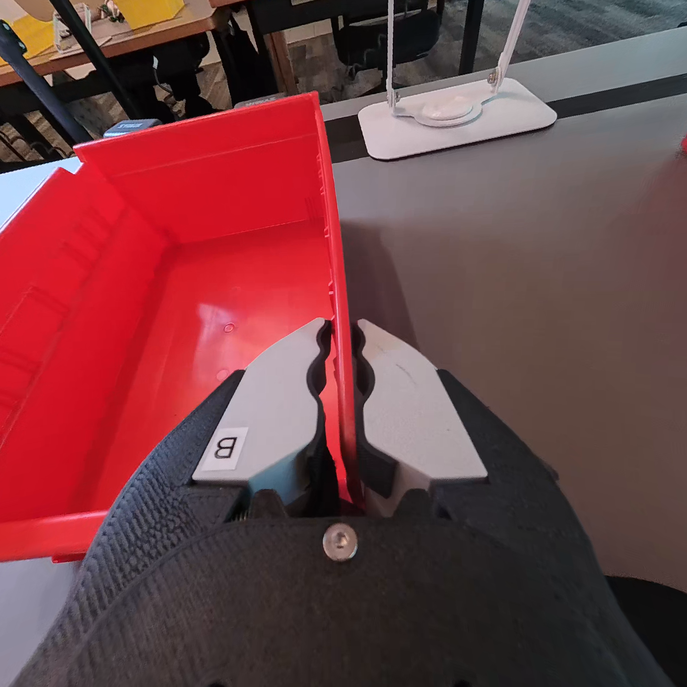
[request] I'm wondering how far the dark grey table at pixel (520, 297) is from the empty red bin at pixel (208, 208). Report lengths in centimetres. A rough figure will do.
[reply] approx. 30 cm
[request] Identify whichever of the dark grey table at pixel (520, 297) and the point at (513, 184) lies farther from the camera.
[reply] the point at (513, 184)
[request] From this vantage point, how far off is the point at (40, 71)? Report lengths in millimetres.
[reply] approx. 1166 mm
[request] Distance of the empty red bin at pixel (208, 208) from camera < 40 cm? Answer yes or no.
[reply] yes
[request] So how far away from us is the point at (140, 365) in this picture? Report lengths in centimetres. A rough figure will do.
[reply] approx. 24 cm
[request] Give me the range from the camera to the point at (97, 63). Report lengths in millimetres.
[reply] approx. 983 mm
